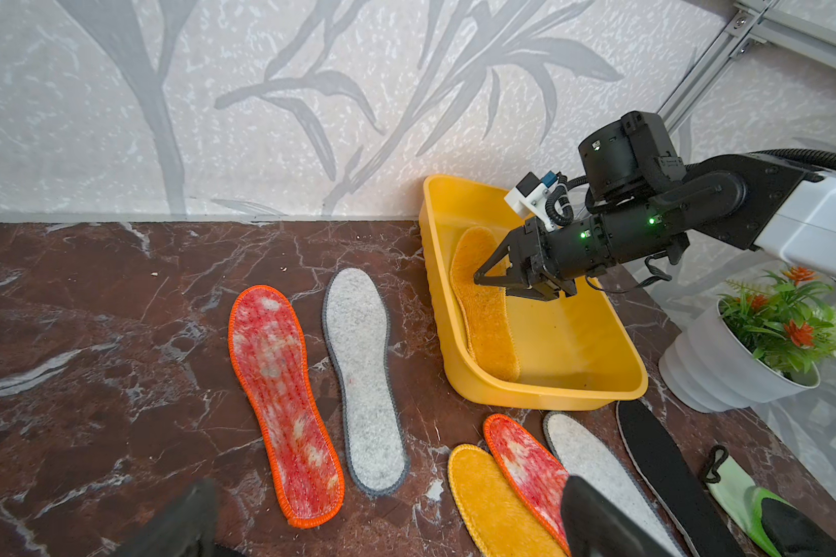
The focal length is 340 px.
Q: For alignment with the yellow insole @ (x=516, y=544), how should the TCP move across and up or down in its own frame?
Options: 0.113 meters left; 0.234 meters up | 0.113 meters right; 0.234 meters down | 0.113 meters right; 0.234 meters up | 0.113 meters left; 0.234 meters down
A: 0.113 meters right; 0.234 meters down
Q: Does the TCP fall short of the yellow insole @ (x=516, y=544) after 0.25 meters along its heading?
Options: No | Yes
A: No
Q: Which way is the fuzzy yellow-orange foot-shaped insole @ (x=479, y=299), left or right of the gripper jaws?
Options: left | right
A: right
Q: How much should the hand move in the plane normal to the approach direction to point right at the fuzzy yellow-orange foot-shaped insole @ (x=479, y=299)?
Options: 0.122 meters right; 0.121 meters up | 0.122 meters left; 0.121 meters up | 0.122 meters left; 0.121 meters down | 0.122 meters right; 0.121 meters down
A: 0.122 meters right; 0.121 meters down
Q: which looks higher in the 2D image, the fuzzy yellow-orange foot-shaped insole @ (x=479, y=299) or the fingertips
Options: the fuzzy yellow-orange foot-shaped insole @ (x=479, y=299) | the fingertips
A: the fuzzy yellow-orange foot-shaped insole @ (x=479, y=299)
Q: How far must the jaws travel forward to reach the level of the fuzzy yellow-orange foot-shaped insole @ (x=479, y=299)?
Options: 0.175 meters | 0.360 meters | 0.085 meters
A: 0.360 meters
